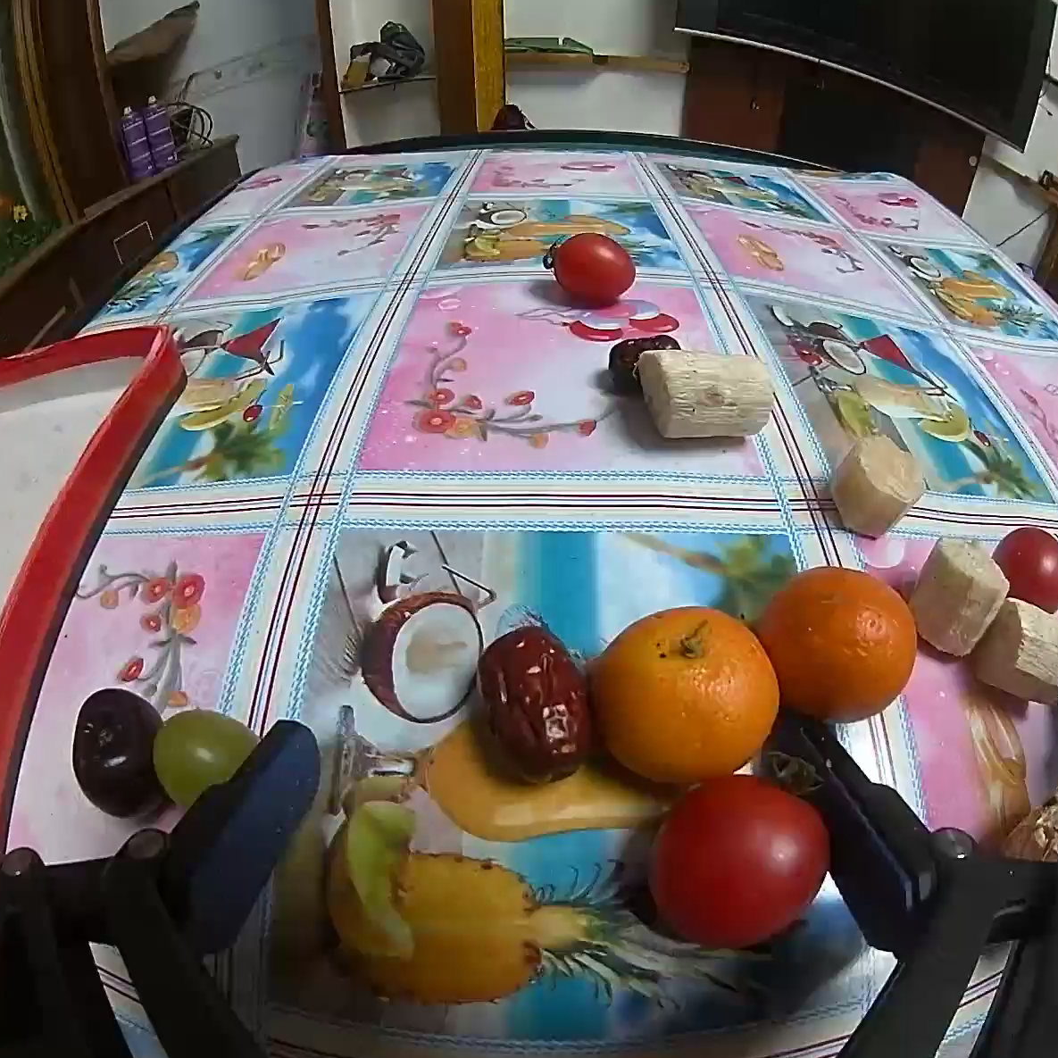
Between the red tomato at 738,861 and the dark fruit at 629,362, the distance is 5.9 inches.
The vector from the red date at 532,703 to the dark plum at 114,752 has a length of 3.7 inches.
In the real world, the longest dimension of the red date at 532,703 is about 1.2 inches.
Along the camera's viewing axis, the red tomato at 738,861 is 3.0 inches out.
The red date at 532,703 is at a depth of 3.9 inches.
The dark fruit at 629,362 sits 6.7 inches from the camera.
